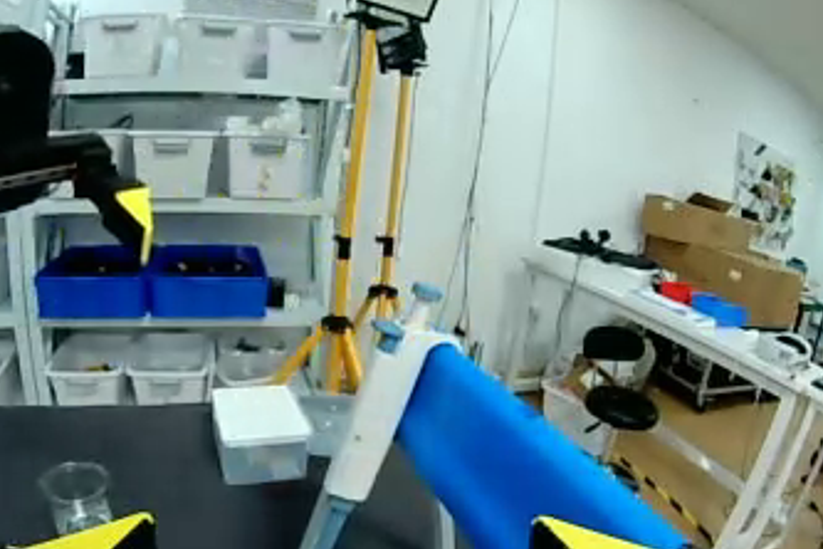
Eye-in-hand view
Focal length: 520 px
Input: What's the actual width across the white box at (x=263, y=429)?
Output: 105 millimetres.
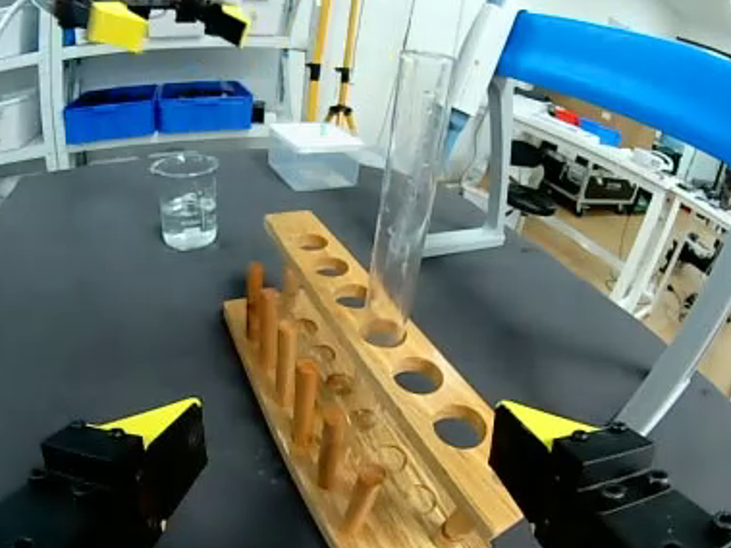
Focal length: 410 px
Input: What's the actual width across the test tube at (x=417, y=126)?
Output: 21 millimetres.
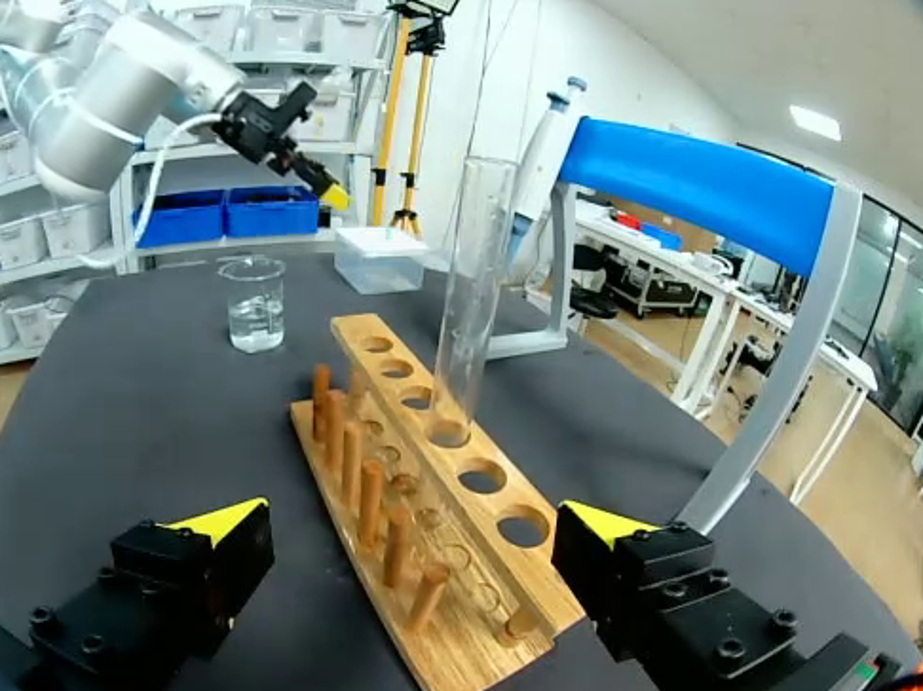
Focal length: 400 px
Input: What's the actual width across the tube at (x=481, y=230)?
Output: 19 millimetres.
